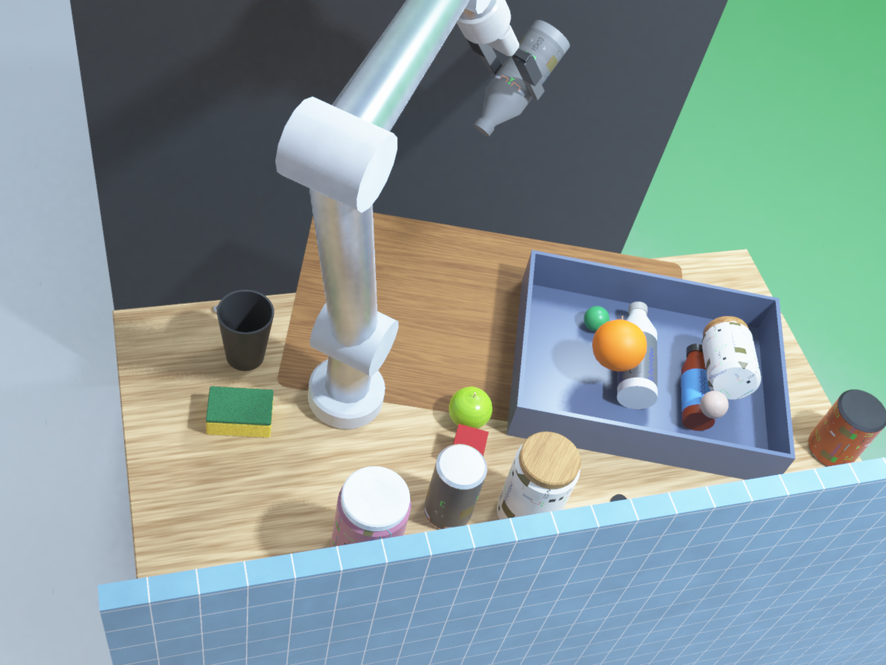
**Is the distance from the camera to the bottle at (x=510, y=82) greater than the distance to the spot at (x=61, y=232)?
Options: No | Yes**
No

**Give me the depth of the ball at (x=596, y=318).
Options: 2.2 ft | 8.6 ft | 5.4 ft | 3.4 ft**
5.4 ft

**Estimate how far from the lens the can at (x=847, y=428) is.
Options: 5.0 ft | 2.8 ft | 16.1 ft | 9.0 ft**
5.0 ft

**I'd like the distance from the camera to the spot at (x=598, y=316).
Options: 3.0 ft | 5.4 ft**
5.4 ft

